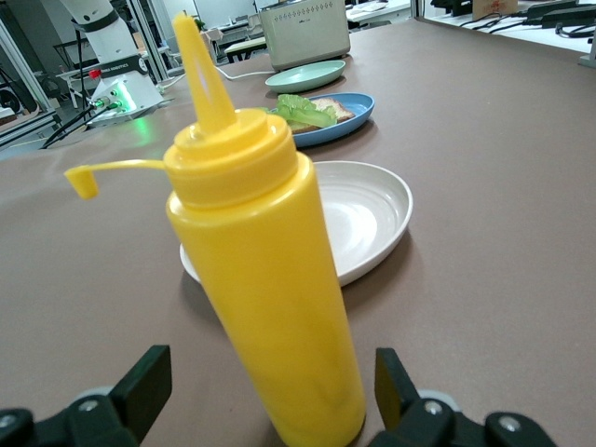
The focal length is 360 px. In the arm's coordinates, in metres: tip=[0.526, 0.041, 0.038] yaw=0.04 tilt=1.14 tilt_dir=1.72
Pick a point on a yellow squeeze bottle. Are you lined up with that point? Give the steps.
Yellow squeeze bottle: pixel (264, 307)
Where the gripper would land if lowered vertically: (300, 410)
Gap right in the image ≈ 0.013 m, after correcting for the viewing angle (in raw pixels, the point is left of the landing spot)
Gap up in the image ≈ -0.027 m, after correcting for the viewing angle (in raw pixels, the point is above the landing spot)
Image right, in the arm's axes = (cos(yaw), sin(yaw)) = (cos(0.04), sin(0.04)) = (0.999, 0.040)
Image up, in the arm's axes = (-sin(yaw), cos(yaw)) = (-0.040, 0.999)
Move = gap right * image right + gap up * image up = 0.013 * (0.999, 0.040) + (-0.027) * (-0.040, 0.999) = (0.014, -0.026) m
Target = tip + move = (0.526, 0.041) + (0.014, -0.026) = (0.540, 0.015) m
Length of the move = sqrt(0.014^2 + (-0.026)^2) = 0.030 m
Lined up (within 0.02 m)? 0.030 >= 0.02, so no
